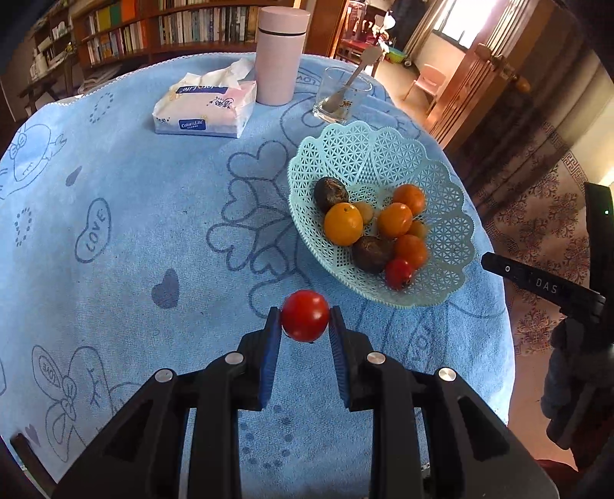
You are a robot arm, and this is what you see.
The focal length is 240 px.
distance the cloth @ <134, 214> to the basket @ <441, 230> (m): 0.355
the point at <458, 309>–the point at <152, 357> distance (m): 0.326
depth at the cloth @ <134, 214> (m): 0.208
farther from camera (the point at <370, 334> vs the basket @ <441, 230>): basket @ <441, 230>
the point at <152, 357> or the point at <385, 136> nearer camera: point at <152, 357>
